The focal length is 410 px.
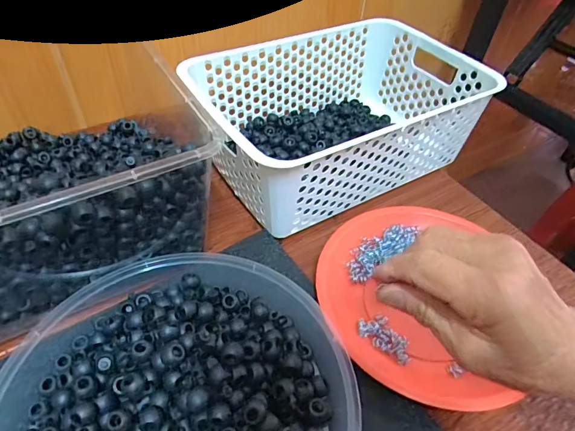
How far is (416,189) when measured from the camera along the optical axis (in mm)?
473

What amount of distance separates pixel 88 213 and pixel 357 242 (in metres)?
0.239

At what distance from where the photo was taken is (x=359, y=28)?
523 millimetres

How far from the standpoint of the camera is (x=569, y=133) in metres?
0.649

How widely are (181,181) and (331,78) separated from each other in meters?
0.323

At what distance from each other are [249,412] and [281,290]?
0.332 feet

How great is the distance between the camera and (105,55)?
49.3cm

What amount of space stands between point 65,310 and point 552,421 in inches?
14.79

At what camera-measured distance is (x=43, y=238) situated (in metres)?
0.271

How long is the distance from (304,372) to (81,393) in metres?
0.154

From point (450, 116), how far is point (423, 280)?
0.839ft

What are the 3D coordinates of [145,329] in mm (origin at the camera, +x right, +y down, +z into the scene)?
(-105, 85, 299)

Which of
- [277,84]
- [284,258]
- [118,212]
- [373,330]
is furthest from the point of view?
[277,84]

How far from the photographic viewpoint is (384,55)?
54.9 cm

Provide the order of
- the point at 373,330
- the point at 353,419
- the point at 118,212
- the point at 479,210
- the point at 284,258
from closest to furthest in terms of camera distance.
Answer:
the point at 353,419 < the point at 118,212 < the point at 373,330 < the point at 284,258 < the point at 479,210

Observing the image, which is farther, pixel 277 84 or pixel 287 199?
pixel 277 84

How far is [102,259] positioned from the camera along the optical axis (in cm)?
31.6

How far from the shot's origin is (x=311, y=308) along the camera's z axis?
1.039 feet

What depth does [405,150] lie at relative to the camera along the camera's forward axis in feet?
1.378

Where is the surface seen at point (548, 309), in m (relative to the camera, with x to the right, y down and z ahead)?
(0.131, 0.048, 0.204)

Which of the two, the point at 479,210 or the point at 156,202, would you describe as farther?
the point at 479,210

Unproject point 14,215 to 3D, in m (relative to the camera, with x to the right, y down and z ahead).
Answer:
(-0.161, 0.000, 0.238)

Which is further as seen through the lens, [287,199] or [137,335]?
[287,199]
